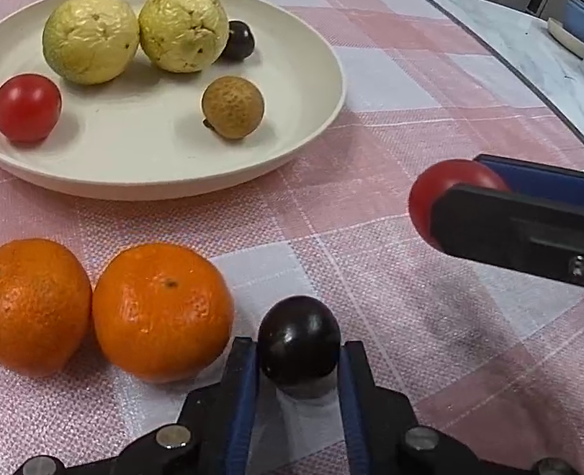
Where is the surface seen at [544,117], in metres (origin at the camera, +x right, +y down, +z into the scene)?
(0.209, -0.100, 0.316)

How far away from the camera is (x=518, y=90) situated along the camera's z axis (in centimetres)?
33.7

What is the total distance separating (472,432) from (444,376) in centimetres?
2.3

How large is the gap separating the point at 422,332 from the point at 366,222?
0.177 feet

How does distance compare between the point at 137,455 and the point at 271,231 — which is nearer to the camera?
the point at 137,455

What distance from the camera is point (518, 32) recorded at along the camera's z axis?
80.0 centimetres

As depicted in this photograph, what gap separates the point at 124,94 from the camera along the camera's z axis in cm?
20.1

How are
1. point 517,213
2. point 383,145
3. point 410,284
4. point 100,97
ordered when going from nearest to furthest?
point 517,213 → point 410,284 → point 100,97 → point 383,145

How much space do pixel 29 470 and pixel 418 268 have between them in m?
0.155

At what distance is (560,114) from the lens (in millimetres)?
563

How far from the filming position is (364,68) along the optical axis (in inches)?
10.97

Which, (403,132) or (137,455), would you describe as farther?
(403,132)

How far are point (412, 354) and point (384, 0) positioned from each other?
37.4 centimetres

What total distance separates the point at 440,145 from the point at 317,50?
0.088 meters

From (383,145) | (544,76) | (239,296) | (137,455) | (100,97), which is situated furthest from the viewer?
(544,76)

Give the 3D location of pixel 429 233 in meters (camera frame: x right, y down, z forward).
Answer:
(0.038, -0.001, 0.118)

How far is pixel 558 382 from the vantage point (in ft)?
0.510

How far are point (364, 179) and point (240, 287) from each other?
85 millimetres

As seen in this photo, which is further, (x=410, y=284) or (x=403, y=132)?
(x=403, y=132)

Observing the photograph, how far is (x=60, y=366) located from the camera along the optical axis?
0.351ft

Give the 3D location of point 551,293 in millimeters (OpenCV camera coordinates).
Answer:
(125, 27, 187)

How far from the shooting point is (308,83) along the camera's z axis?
0.748ft

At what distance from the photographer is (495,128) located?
275mm
